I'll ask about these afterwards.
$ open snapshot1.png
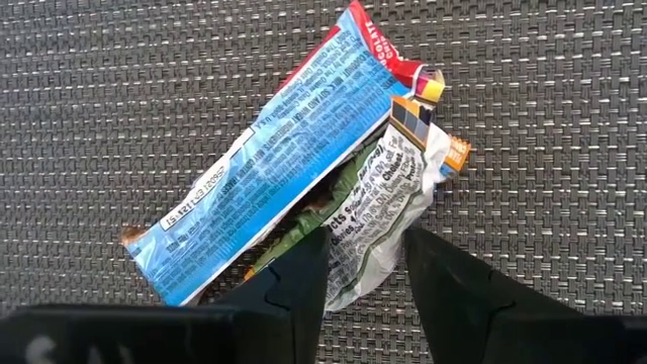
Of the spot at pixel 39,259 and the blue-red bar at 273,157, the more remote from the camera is the spot at pixel 39,259.
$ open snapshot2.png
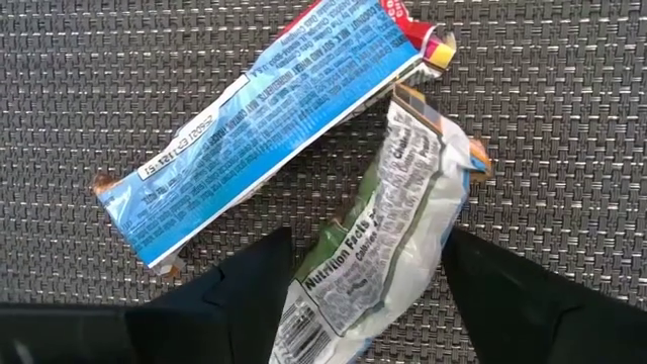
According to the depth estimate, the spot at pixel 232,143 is 9.7 cm from the camera.
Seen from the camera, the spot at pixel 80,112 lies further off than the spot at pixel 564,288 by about 5.5 cm.
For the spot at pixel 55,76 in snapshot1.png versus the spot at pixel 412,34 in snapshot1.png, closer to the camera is the spot at pixel 412,34 in snapshot1.png.
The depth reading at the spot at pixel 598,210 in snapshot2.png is 10.0 cm.
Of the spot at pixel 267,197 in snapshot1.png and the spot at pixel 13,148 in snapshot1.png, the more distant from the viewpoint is the spot at pixel 13,148 in snapshot1.png.
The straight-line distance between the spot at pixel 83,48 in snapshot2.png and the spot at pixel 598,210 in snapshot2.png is 18.3 cm.
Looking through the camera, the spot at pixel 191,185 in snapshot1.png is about 12.4 cm away.
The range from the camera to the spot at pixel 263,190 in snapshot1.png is 11.0 cm.
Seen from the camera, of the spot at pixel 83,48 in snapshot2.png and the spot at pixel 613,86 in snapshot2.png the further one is the spot at pixel 83,48 in snapshot2.png.
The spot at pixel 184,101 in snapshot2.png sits 11.4 cm from the camera.
